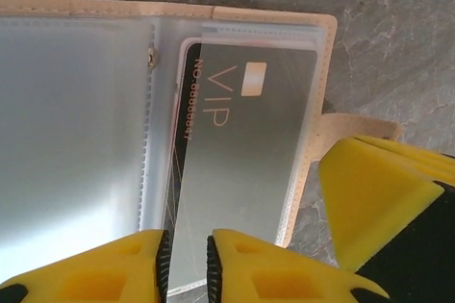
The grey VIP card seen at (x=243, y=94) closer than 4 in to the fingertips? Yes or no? yes
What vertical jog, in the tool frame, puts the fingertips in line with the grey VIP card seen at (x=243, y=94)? 0.9 in up
